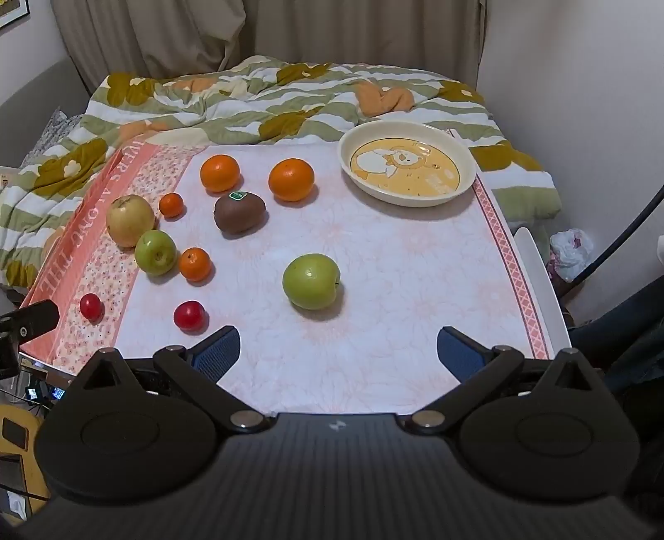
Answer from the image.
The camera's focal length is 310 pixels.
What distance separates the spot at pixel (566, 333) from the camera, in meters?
The spot at pixel (566, 333) sits about 0.24 meters away.

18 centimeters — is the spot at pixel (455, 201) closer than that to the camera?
No

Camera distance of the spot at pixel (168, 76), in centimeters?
Depth: 120 centimeters.

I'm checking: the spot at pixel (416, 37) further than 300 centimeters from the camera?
No

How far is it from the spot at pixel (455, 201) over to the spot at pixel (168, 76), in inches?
Close to 60 inches.

